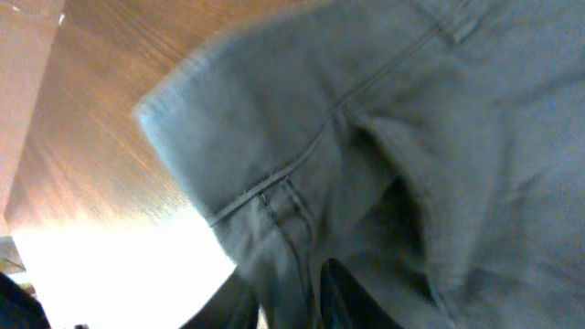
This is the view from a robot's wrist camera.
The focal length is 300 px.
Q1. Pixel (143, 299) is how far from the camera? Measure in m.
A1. 0.293 metres.

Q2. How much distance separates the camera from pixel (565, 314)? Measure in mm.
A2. 126 millimetres.

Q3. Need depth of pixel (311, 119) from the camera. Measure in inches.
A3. 7.9 inches.

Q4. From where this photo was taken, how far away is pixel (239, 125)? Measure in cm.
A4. 20.6 centimetres.

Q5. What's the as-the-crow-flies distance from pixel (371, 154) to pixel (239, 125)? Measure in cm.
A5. 9.1 centimetres.

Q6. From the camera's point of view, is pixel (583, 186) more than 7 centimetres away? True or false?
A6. True.

